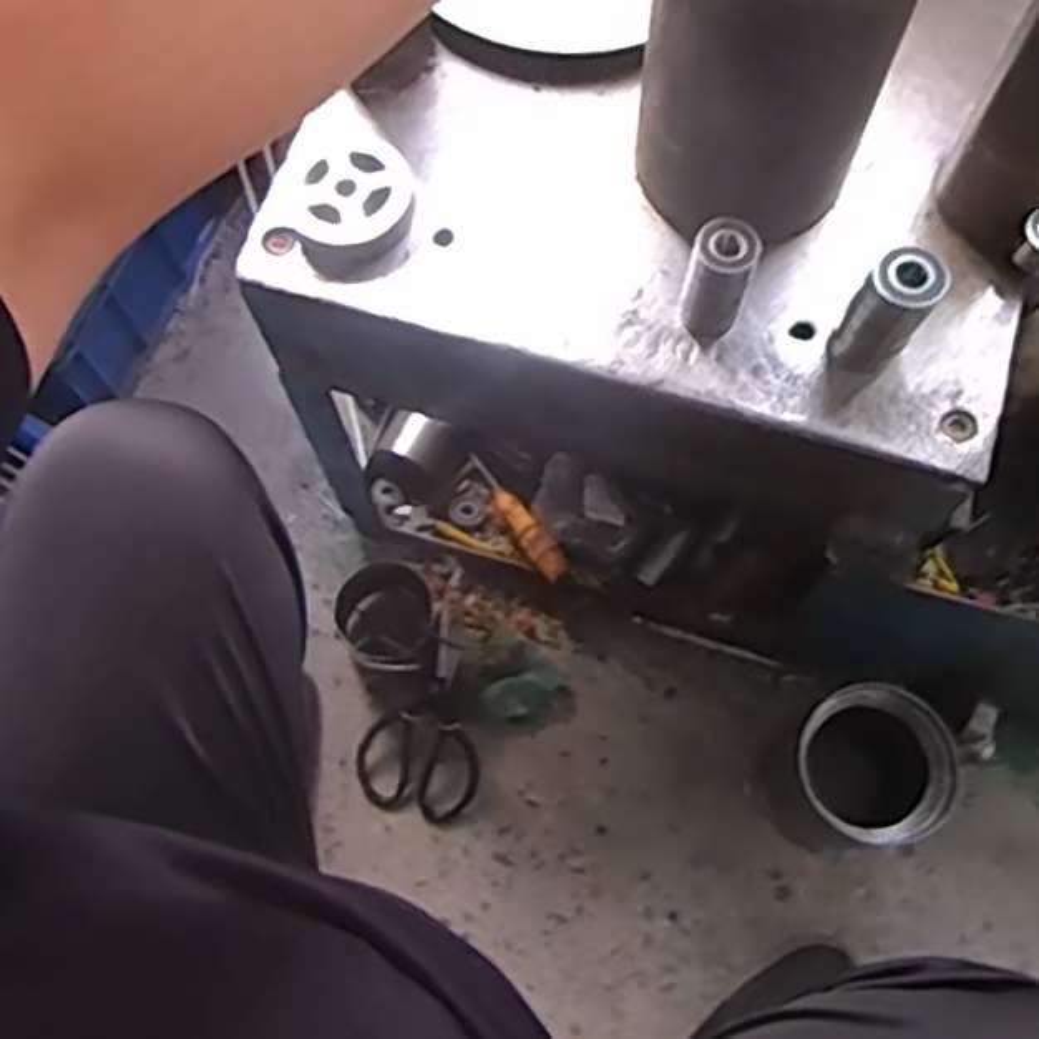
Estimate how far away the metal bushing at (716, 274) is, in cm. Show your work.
Edge pixels: (743, 221), (697, 343)
Actual size across the view ~ 7.4 cm
Apparent size = sqrt((743 - 697)**2 + (343 - 221)**2) = 130 px
Focal length ~ 1040 px
Distance = focal length * actual size / apparent size = 1040 * 7.4 / 130 = 59.2 cm
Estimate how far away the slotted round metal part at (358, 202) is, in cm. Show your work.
Edge pixels: (346, 142), (346, 280)
Actual size across the view ~ 8.5 cm
Apparent size = 280 - 142 = 138 px
Distance = focal length * actual size / apparent size = 1040 * 8.5 / 138 = 64.1 cm
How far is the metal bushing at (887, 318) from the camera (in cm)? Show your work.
Edge pixels: (931, 253), (836, 369)
Actual size across the view ~ 8.3 cm
Apparent size = sqrt((931 - 836)**2 + (369 - 253)**2) = 150 px
Distance = focal length * actual size / apparent size = 1040 * 8.3 / 150 = 57.5 cm
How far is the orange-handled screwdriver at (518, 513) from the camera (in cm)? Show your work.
Edge pixels: (472, 460), (563, 576)
Actual size across the view ~ 14.4 cm
Apparent size = sqrt((563 - 472)**2 + (576 - 460)**2) = 147 px
Distance = focal length * actual size / apparent size = 1040 * 14.4 / 147 = 101.9 cm
